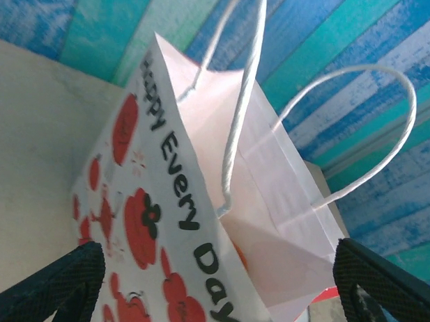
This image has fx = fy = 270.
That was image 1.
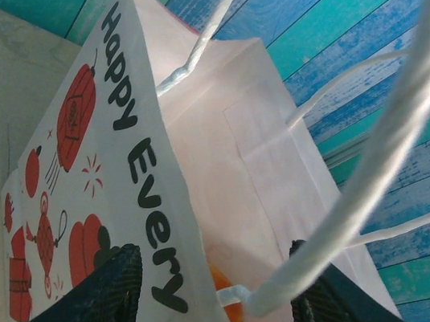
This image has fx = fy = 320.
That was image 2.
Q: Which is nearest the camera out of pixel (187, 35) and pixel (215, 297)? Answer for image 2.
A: pixel (215, 297)
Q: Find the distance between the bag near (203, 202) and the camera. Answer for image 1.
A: 141 millimetres
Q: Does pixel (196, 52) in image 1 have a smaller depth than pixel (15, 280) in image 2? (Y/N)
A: N
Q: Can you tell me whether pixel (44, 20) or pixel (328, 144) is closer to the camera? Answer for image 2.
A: pixel (44, 20)
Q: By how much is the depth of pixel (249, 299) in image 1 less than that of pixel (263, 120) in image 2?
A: 99 millimetres
